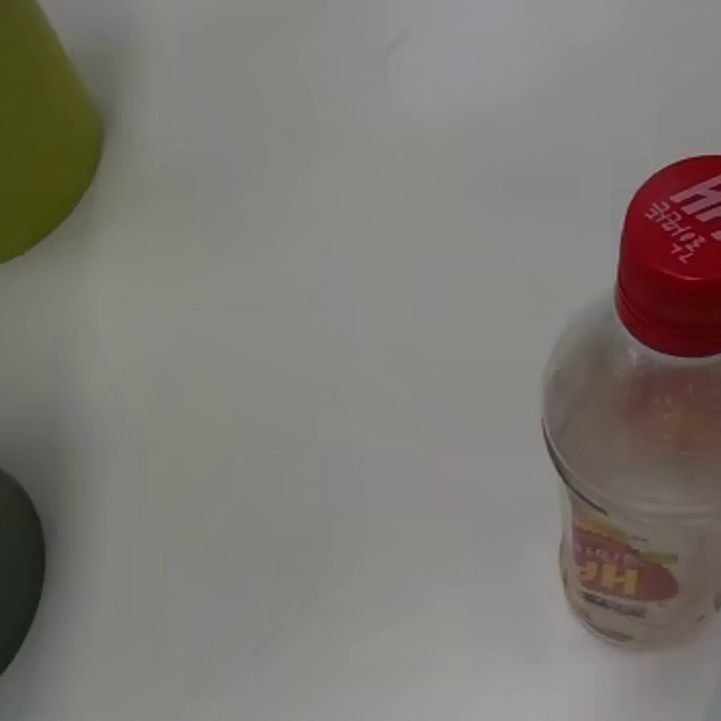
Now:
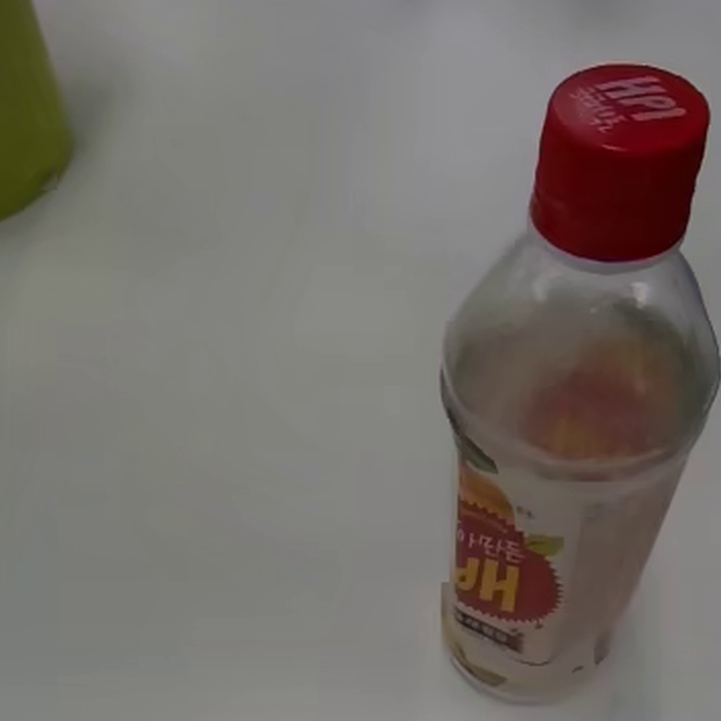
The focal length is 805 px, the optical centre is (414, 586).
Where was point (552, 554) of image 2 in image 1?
[668, 564]
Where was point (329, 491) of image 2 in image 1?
[436, 462]
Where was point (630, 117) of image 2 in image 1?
[708, 236]
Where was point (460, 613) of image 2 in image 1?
[583, 593]
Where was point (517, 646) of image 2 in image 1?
[641, 615]
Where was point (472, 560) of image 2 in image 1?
[591, 563]
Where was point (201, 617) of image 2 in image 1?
[343, 606]
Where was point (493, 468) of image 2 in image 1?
[603, 513]
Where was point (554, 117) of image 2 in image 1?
[627, 243]
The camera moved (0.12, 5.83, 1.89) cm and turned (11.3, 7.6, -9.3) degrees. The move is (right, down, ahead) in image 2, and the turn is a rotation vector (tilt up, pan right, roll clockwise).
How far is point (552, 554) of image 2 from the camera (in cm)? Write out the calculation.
In image 1: (668, 564)
Lens distortion: small
Corrected for the turn = (668, 564) rotated by (-11.3, -7.6, 9.3) degrees = (546, 754)
Shift in y = 754 - 554 = 200 px
Pixels from centre = 754 - 586 = 168 px
Depth = (focal length * move down - pixels from centre * move ahead) / shift = (805 * 5.83 - 168 * 1.89) / 200 = (4693.15 - 317.52) / 200 = 4375.63 / 200 = 21.9 cm
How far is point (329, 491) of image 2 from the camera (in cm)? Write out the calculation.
In image 1: (436, 462)
Lens distortion: small
Corrected for the turn = (436, 462) rotated by (-11.3, -7.6, 9.3) degrees = (336, 618)
Shift in y = 618 - 491 = 127 px
Pixels from centre = 618 - 586 = 32 px
Depth = (focal length * move down - pixels from centre * move ahead) / shift = (805 * 5.83 - 32 * 1.89) / 127 = (4693.15 - 60.48) / 127 = 4632.67 / 127 = 36.5 cm
